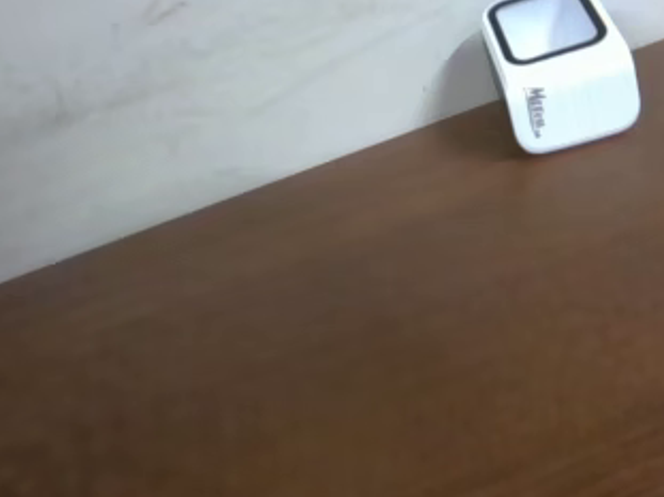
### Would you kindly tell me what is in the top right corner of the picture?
A white object with a dark-rimmed square face

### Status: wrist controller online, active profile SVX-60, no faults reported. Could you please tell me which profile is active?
SVX-60

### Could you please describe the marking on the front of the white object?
It has dark, stylised lettering running along one side.

### Depth of the pale wall @ (73,3) from the viewer?
Looks like 55.4 cm.

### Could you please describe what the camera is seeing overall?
A brown, wood-like surface fills most of the view and meets a pale wall along a slanted edge. A white object with a dark-rimmed, rounded square face sits near the wall at the upper right. The rest of the surface looks empty.

